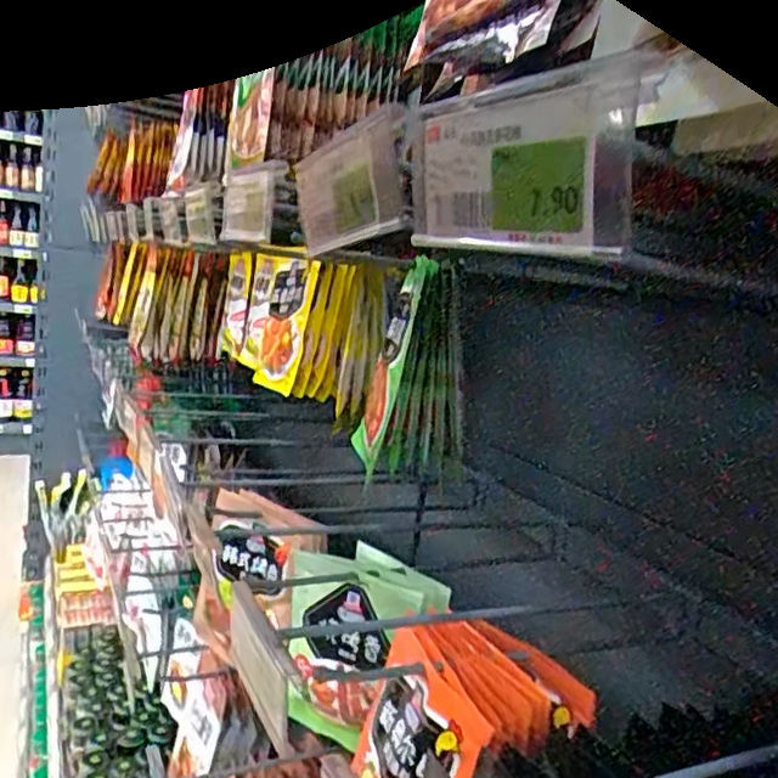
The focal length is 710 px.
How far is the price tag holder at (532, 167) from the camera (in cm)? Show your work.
Opposite edges: (413, 153), (632, 153)
True size ≈ 6.3 cm
Apparent size = 632 - 413 = 219 px
Distance = focal length * true size / apparent size = 710 * 6.3 / 219 = 20.4 cm
